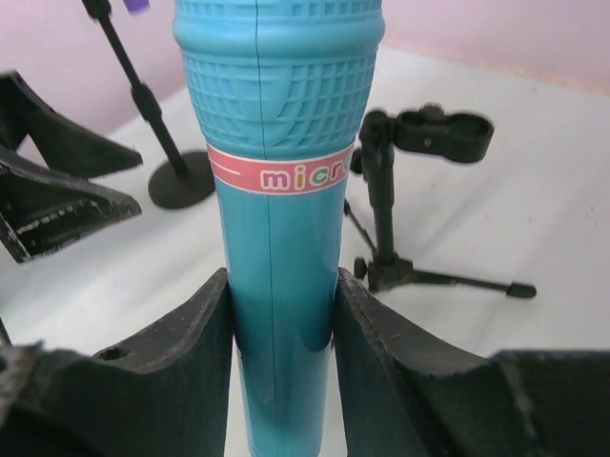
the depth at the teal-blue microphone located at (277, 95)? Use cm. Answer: around 7.7 centimetres
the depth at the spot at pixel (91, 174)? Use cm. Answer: around 35.8 centimetres
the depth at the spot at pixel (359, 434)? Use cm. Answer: around 9.4 centimetres
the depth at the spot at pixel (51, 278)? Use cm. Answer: around 49.6 centimetres
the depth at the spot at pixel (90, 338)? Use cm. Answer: around 42.5 centimetres
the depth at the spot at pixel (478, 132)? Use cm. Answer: around 24.6 centimetres
